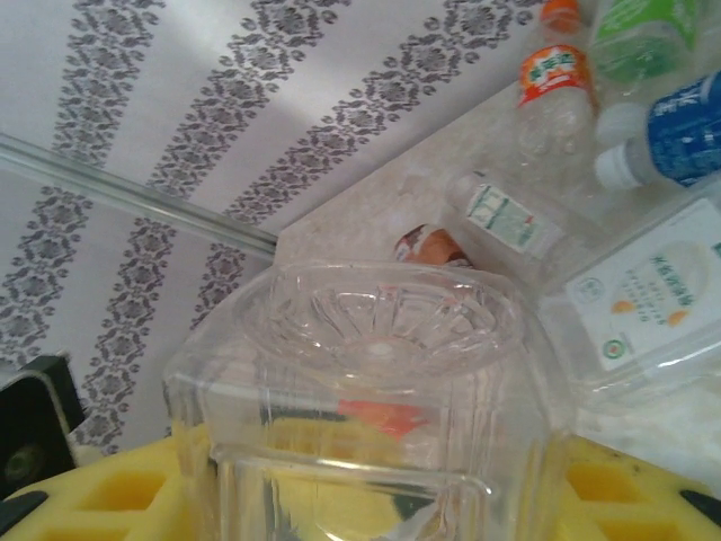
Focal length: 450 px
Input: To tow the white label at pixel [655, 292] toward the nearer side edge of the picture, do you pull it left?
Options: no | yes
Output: no
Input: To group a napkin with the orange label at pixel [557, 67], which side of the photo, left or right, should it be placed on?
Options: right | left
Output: right
